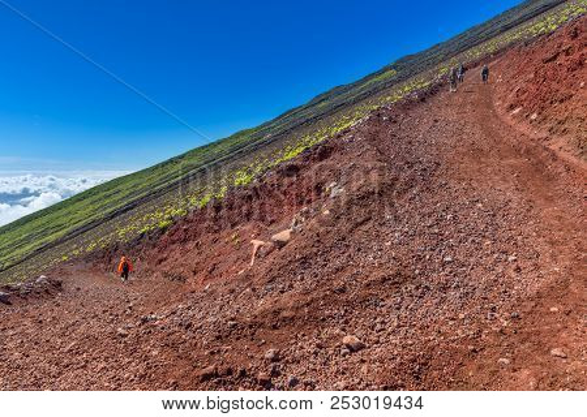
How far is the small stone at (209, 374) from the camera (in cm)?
645.3
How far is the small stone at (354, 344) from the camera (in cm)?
676.2
